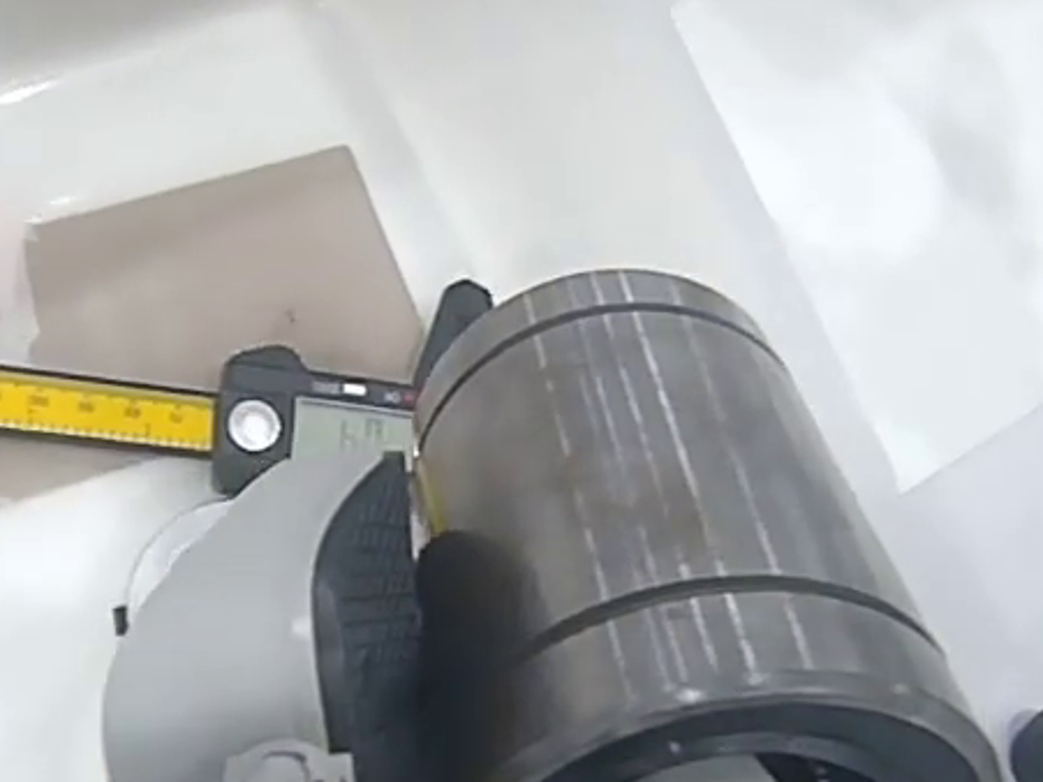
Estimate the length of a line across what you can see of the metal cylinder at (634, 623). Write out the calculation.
Physical span: about 4.8 cm
Endpoints: (427, 652), (903, 586)
Span in pixels = sqrt((903 - 427)^2 + (652 - 586)^2) = 481 px
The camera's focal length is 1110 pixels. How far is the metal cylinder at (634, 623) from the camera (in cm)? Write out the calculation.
Depth = focal length * physical span / span in pixels = 1110 * 4.8 / 481 = 11.1 cm
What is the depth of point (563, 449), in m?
0.12
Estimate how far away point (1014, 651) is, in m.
1.31
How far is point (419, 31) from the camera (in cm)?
27.8
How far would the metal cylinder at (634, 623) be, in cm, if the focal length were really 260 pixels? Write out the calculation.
Depth = focal length * physical span / span in pixels = 260 * 4.8 / 481 = 2.6 cm
